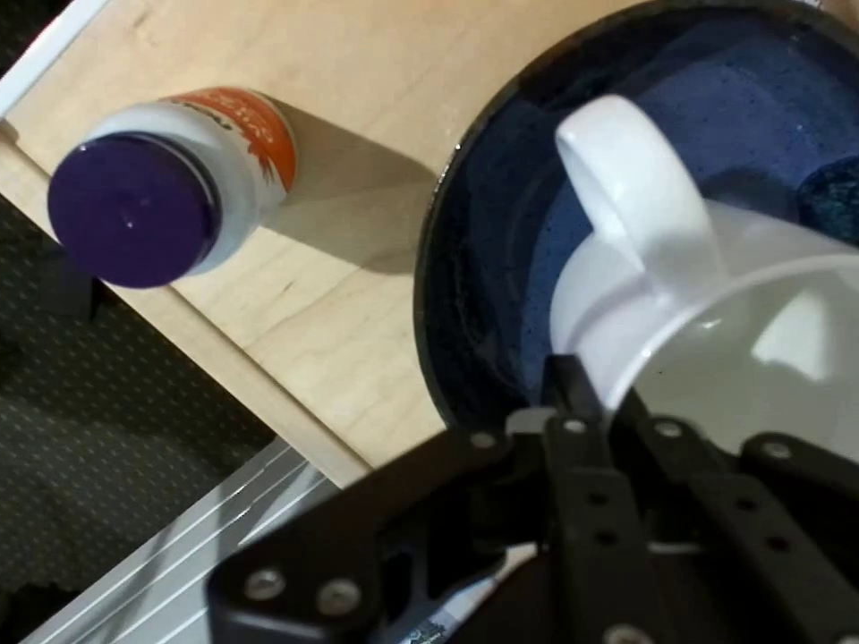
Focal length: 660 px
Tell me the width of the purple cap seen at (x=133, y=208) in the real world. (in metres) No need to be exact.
0.04 m

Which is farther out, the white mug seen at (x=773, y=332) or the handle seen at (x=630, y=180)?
The white mug

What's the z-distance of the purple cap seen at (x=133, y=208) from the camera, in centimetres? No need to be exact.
17 cm

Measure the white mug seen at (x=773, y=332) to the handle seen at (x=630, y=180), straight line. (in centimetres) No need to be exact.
10 cm

